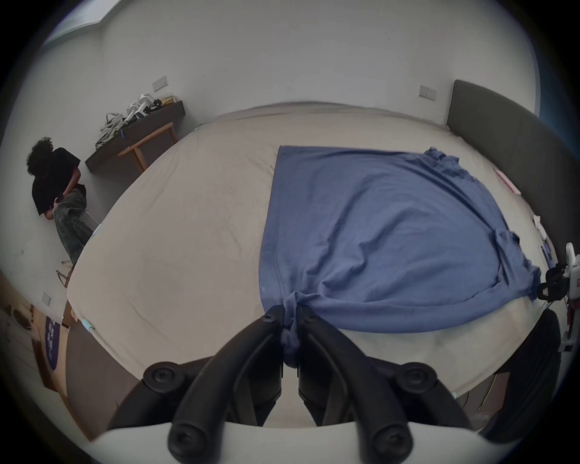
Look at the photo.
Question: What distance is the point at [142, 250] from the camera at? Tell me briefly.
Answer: It's roughly 273 millimetres from the lens.

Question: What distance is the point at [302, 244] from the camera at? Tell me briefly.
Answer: It's roughly 251 millimetres from the lens.

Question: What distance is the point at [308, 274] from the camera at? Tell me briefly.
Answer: It's roughly 215 millimetres from the lens.

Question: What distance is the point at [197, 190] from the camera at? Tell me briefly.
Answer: It's roughly 386 millimetres from the lens.

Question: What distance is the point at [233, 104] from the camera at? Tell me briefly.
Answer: It's roughly 1056 millimetres from the lens.

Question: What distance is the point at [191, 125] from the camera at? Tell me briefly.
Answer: It's roughly 1171 millimetres from the lens.

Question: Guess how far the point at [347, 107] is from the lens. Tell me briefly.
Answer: Roughly 937 millimetres from the viewpoint.

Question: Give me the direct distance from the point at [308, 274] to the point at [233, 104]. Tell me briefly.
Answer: Close to 1433 millimetres.

